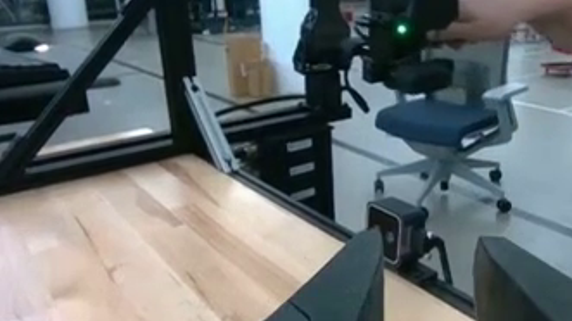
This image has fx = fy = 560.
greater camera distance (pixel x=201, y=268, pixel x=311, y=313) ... Pixel x=201, y=268
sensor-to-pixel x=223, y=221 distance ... 0.61m
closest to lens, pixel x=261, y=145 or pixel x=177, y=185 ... Pixel x=177, y=185
